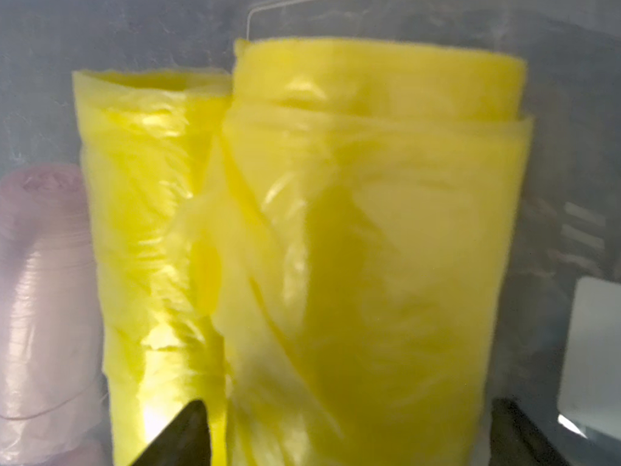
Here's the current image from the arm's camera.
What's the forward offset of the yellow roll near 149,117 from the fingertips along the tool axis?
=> 1.7 centimetres
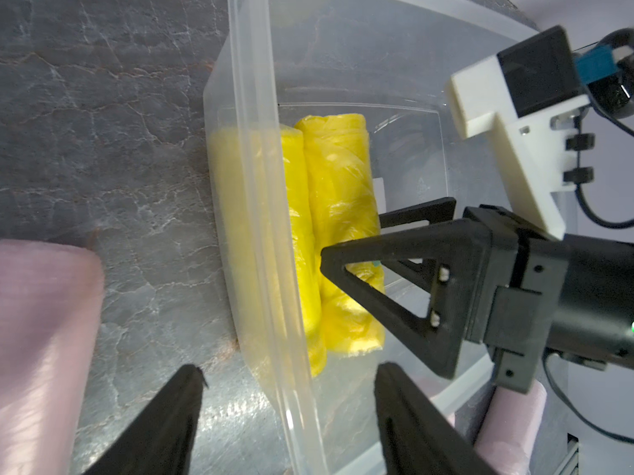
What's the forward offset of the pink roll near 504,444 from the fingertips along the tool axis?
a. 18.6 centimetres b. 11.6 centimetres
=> b
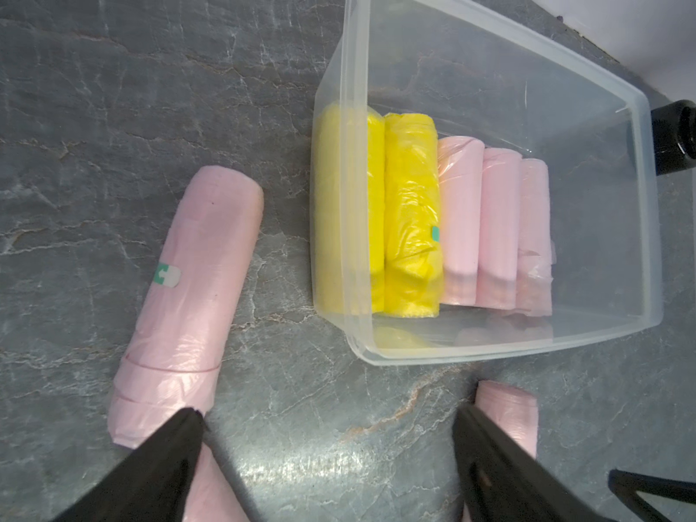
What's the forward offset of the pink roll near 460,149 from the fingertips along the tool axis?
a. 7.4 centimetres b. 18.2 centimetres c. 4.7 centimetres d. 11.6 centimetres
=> b
